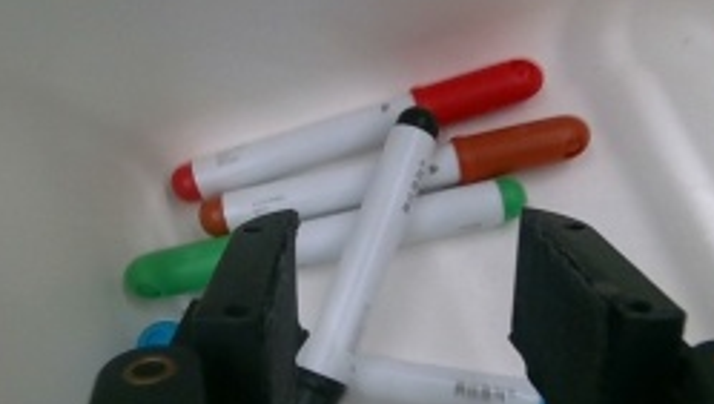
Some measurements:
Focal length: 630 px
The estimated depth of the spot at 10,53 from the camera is 6 in.
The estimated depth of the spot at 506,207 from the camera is 8 in.
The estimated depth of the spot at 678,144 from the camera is 9 in.
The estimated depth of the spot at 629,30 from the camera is 9 in.
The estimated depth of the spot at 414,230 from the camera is 8 in.
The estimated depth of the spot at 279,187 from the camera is 8 in.
